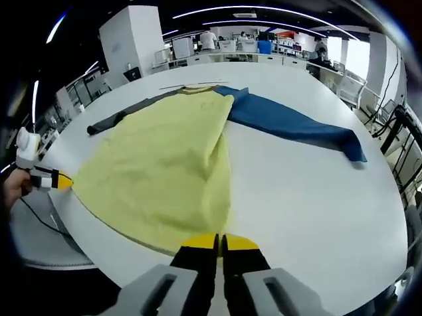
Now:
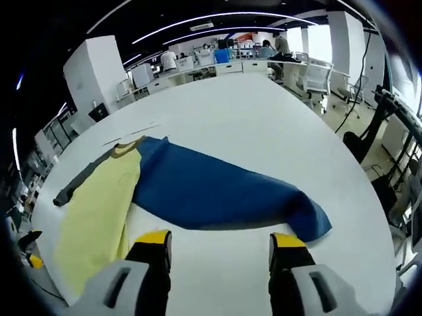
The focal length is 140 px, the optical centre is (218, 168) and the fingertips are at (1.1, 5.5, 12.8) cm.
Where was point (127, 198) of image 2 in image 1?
[224, 115]
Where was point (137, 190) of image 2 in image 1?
[231, 112]
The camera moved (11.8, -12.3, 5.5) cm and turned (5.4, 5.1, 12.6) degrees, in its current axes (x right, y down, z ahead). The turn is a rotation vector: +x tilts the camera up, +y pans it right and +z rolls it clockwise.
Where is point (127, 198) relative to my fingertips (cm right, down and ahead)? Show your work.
Same point in image 1: (224, 115)
Lens distortion: too large to triangulate
Depth ≈ 19.1 cm
Right of the camera ≈ -14.8 cm
Down from the camera ≈ 4.9 cm
From the fingertips = (right, down, depth) − fingertips = (-14.8, 4.9, 19.1) − (1.1, 5.5, 12.8) = (-15.9, -0.6, 6.3) cm
Between the fingers? no
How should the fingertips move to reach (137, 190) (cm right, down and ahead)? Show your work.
Same point in image 1: (231, 112)
Lens distortion: too large to triangulate
Depth ≈ 20.9 cm
Right of the camera ≈ -13.8 cm
Down from the camera ≈ 3.7 cm
From the fingertips = (right, down, depth) − fingertips = (-13.8, 3.7, 20.9) − (1.1, 5.5, 12.8) = (-14.9, -1.8, 8.1) cm
Between the fingers? no
